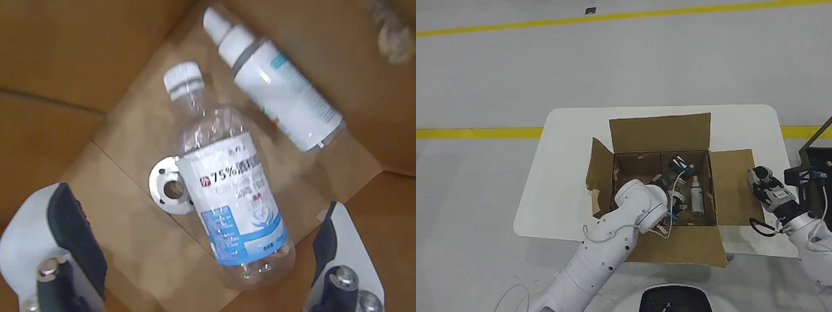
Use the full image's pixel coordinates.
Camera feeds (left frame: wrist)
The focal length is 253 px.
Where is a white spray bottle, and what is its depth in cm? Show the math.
Pixel: (280, 90)
Edge pixels: (247, 95), (287, 58)
Span in the image = √((287 − 247)² + (95 − 58)²) = 54 px
True span ≈ 3.9 cm
Depth = focal length × true span / span in the image = 253 × 3.9 / 54 = 18.3 cm
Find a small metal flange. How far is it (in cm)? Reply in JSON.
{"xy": [166, 185], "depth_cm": 24.5}
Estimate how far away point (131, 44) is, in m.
0.191
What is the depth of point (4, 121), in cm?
14.6
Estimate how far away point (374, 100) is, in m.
0.150
